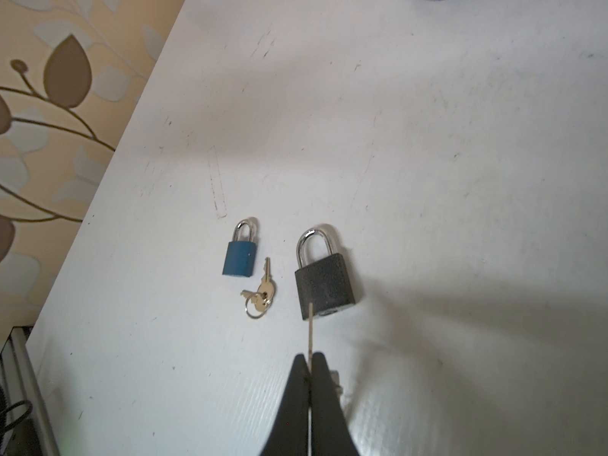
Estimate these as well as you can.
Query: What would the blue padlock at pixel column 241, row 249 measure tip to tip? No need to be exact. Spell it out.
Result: Forty-four millimetres
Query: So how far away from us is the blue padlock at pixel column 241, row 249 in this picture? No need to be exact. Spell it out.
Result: One hundred ninety-three millimetres
